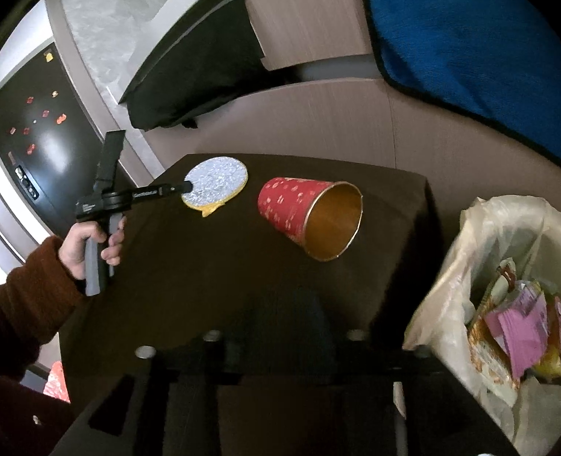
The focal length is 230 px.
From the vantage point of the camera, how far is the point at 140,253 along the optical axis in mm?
305

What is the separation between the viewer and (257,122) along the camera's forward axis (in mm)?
351

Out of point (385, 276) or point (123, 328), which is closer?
point (385, 276)

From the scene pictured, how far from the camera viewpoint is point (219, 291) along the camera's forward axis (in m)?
0.208

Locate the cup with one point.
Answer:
[302, 211]

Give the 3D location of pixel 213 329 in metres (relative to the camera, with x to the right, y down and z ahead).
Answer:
(-0.060, 0.090, 0.181)

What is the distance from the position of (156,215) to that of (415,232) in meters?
0.406

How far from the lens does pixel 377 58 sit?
0.161m

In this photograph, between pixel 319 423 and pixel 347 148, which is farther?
pixel 347 148

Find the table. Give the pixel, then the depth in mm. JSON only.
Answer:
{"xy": [211, 278], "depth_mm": 224}

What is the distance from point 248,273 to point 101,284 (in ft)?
0.711

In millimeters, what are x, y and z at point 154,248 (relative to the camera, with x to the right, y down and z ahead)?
(-187, 30, 299)

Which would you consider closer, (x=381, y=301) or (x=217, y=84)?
(x=381, y=301)

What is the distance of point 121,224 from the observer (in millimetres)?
246

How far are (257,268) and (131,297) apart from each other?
188 mm

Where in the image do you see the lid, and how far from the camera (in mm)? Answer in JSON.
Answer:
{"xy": [216, 182], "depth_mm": 329}

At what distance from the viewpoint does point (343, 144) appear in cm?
28.2

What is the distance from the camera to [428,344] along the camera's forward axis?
0.095 m

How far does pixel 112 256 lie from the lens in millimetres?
236

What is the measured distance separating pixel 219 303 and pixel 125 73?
2.278 feet
